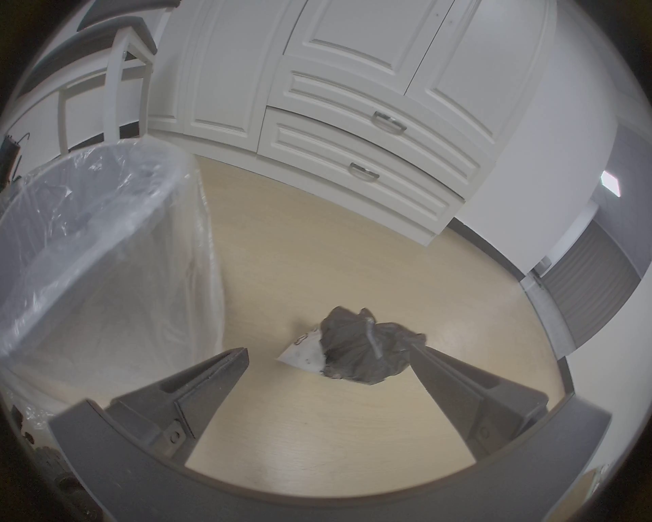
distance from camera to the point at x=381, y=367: 6.0 inches
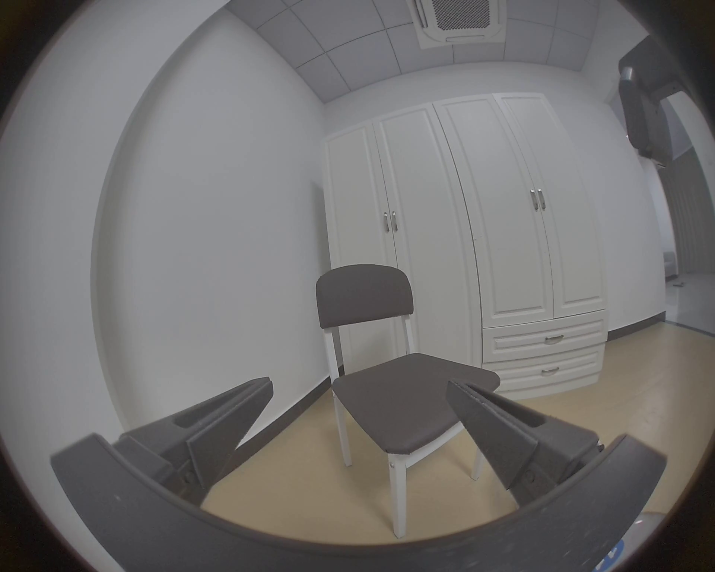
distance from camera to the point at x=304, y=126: 54.2 inches
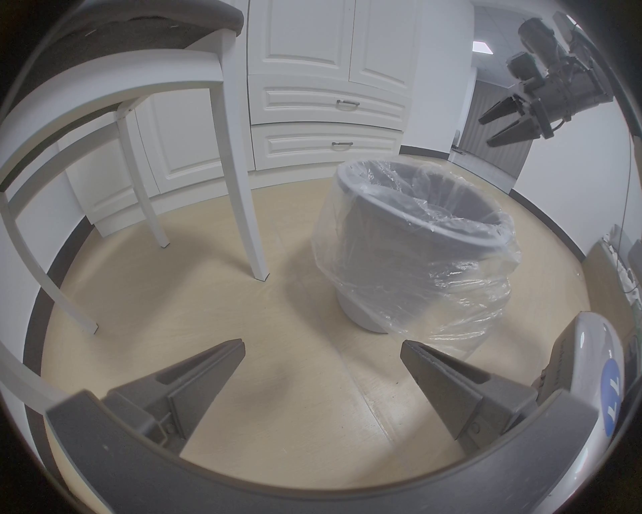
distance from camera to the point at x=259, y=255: 12.7 inches
